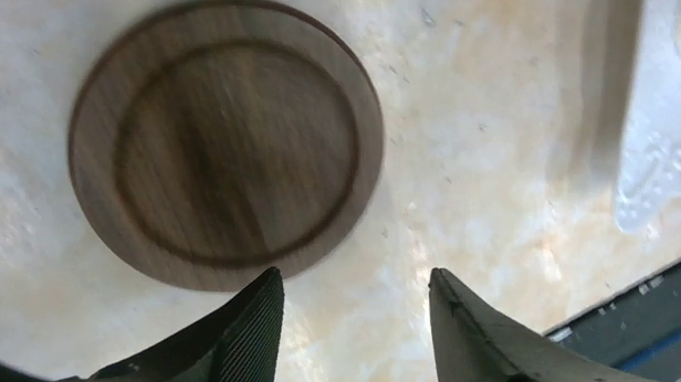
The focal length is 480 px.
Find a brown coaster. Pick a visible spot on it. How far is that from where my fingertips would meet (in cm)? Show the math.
Where the fingertips would meet: pixel (356, 280), depth ≈ 14.9 cm
Brown coaster: pixel (226, 146), depth ≈ 13.8 cm
Forward = object depth - fingertip depth = 13.8 - 14.9 = -1.1 cm
Right of the fingertips ≈ -3.8 cm
Down from the fingertips ≈ -4.0 cm
Straight-line distance = √(forward² + right² + down²) = √((-1.1)² + (-3.8)² + (-4.0)²) = 5.6 cm
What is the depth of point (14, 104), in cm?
11.6
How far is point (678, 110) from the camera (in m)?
0.20
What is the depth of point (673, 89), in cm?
19.8
